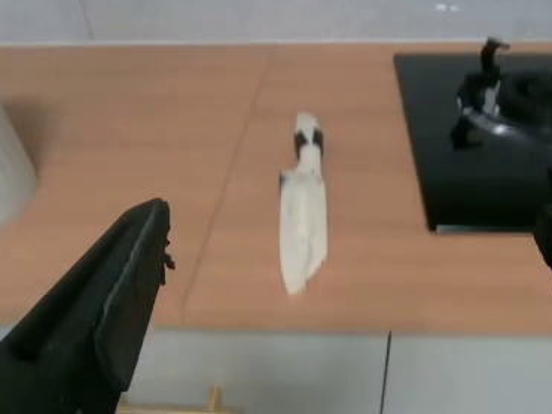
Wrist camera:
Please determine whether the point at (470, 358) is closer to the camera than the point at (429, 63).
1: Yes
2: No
1

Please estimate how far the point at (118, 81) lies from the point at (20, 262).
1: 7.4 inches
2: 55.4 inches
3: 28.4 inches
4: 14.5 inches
4

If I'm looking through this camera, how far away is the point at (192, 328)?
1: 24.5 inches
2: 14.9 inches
2

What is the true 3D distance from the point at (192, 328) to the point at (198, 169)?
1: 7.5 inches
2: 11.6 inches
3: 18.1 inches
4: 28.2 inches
1

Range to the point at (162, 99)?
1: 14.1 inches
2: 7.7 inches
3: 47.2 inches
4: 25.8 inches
4

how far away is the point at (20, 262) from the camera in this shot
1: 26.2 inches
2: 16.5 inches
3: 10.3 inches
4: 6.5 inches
2

